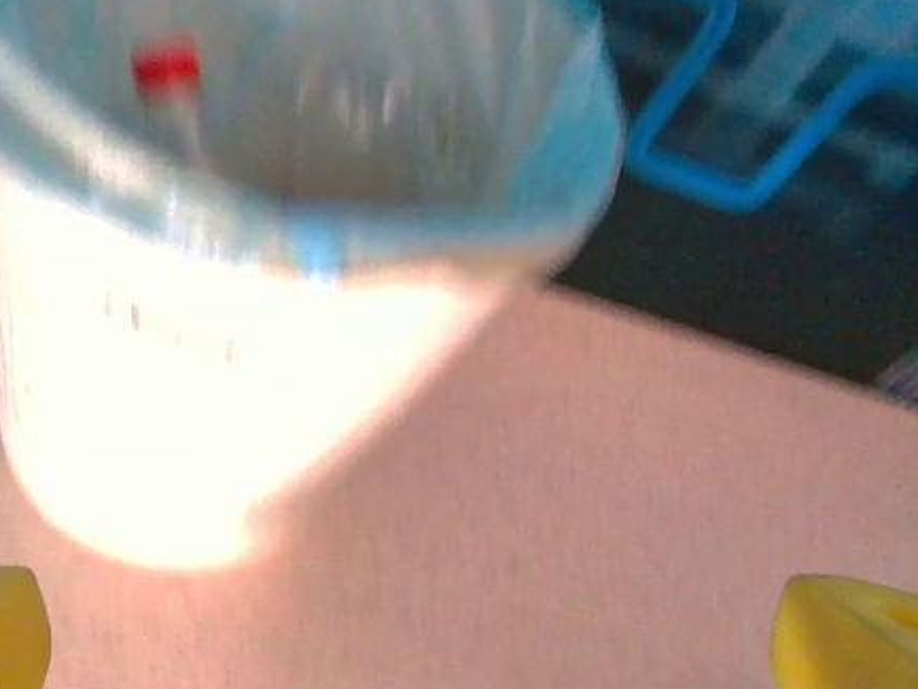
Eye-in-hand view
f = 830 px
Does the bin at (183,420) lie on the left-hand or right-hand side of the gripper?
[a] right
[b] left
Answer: [b]
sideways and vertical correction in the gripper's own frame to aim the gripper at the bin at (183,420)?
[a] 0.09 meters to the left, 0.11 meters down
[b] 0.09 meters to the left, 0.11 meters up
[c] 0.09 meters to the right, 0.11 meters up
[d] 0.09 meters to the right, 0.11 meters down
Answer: [a]
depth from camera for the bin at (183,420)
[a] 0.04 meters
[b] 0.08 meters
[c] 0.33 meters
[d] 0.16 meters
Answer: [c]
